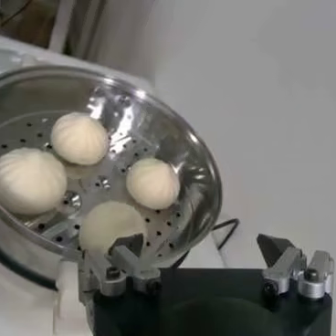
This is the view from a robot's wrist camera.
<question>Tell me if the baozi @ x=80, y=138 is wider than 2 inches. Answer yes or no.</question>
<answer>Yes.</answer>
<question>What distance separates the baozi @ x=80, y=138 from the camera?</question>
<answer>385 millimeters.</answer>
